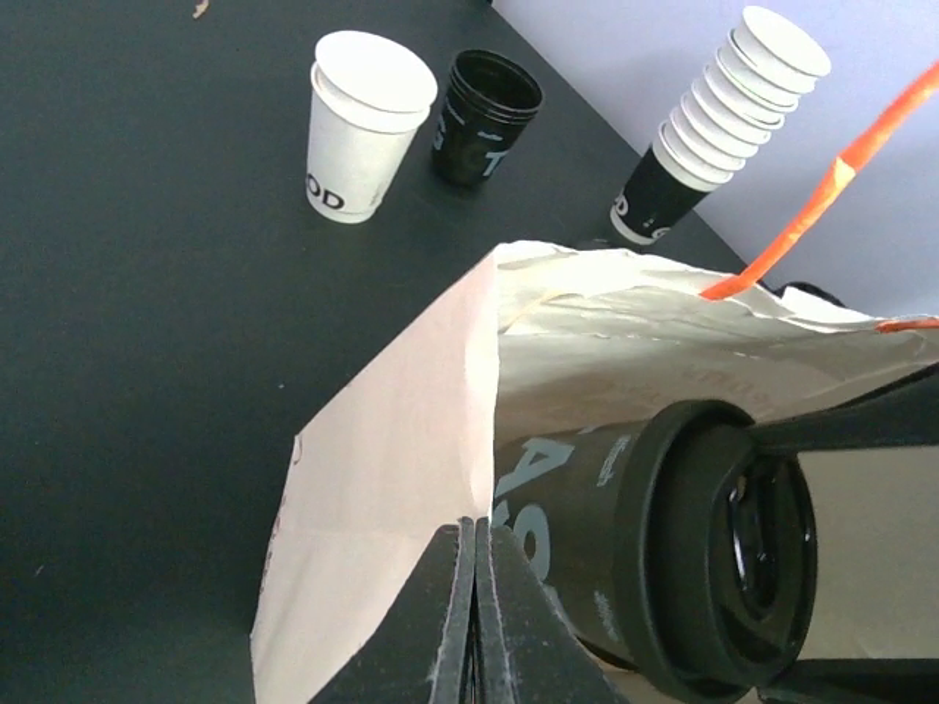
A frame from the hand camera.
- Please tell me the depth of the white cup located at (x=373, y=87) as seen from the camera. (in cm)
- 39.4 cm from the camera.
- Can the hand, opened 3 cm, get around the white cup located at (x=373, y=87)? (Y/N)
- N
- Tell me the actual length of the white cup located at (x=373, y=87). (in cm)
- Best guess, 13.8 cm.
